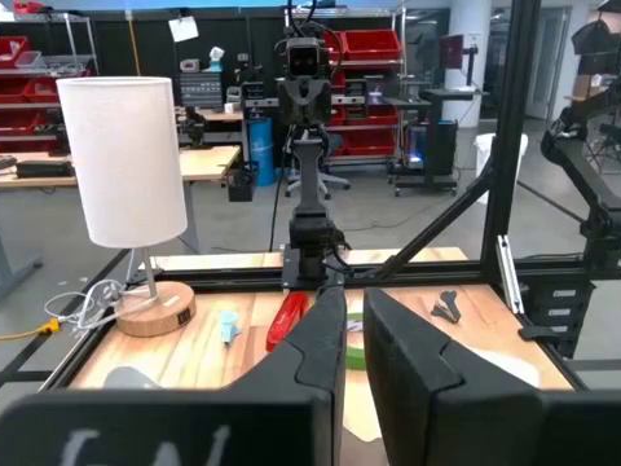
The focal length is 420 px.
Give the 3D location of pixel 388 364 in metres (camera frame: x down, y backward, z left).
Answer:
(0.025, -0.080, -0.015)

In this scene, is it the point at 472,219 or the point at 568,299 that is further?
the point at 472,219

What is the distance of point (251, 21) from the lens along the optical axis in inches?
161.08

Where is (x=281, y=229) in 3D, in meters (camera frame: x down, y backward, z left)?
(-0.025, -3.386, 0.232)

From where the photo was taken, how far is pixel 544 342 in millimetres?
662

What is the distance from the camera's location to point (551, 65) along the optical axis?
4.912 metres

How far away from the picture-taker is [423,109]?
4052 millimetres

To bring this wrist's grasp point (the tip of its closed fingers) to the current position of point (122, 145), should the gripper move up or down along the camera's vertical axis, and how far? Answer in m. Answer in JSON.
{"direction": "up", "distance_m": 0.144}

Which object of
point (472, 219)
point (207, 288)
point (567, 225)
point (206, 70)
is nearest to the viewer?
point (207, 288)

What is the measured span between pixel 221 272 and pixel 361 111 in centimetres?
374.1

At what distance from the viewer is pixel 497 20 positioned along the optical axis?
4502 millimetres

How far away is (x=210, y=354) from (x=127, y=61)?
411.7 centimetres

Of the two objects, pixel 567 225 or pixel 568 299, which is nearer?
pixel 568 299

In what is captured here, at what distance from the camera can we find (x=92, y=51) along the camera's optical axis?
3926mm

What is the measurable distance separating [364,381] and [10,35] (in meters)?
4.736

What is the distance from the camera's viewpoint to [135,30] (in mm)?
3939

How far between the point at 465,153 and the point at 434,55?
112.4 centimetres

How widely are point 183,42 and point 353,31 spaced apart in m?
1.674

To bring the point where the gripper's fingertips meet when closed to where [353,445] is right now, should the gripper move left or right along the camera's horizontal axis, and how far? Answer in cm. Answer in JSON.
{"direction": "right", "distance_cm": 4.0}

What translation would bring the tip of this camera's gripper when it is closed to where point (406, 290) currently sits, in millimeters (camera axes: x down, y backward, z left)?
(94, -716, -179)

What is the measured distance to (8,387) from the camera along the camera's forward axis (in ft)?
5.841

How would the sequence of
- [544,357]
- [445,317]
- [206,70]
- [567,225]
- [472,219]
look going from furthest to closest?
[206,70] → [567,225] → [472,219] → [445,317] → [544,357]

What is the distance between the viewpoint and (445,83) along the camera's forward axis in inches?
173.99

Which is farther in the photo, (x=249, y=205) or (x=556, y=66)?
(x=556, y=66)

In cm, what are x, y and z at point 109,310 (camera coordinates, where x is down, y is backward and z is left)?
(13.8, -75.3, 36.1)

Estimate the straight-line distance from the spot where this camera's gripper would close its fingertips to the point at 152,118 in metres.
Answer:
0.588

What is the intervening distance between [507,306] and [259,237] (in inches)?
100.31
